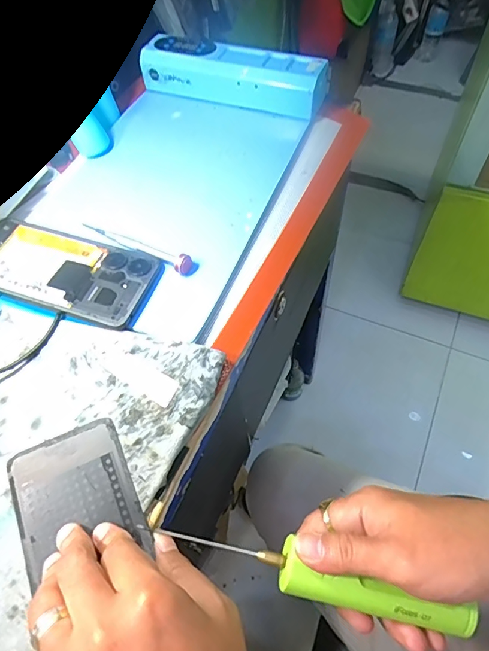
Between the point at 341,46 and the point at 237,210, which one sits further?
the point at 341,46

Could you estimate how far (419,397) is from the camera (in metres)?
1.177

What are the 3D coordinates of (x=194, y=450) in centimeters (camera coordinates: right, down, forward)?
(-3.7, 9.3, 31.5)

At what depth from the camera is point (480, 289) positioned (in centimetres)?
111.7

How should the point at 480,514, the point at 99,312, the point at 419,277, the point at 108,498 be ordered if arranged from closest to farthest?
the point at 480,514, the point at 108,498, the point at 99,312, the point at 419,277

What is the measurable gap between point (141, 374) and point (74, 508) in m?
0.101

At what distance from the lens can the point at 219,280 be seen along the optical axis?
36.3 cm

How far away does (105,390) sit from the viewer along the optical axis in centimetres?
32.3

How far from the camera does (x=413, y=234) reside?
4.725 ft

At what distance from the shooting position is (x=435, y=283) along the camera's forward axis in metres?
1.160

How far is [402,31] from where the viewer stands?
6.144 feet

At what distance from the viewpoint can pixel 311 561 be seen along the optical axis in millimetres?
255

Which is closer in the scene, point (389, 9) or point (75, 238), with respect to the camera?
point (75, 238)

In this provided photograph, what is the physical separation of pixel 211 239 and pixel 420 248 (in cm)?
86.3

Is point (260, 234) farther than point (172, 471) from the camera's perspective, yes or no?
Yes

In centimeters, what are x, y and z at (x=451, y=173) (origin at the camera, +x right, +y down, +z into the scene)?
(43.0, -31.7, 88.0)

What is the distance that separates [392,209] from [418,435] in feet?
2.536

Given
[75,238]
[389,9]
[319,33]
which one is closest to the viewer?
[75,238]

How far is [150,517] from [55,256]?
0.776ft

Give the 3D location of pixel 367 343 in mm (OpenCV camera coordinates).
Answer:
(353, 51, 1215)

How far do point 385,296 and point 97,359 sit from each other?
3.774 ft

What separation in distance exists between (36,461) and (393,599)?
249 mm

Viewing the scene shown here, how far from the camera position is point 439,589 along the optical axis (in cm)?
23.3
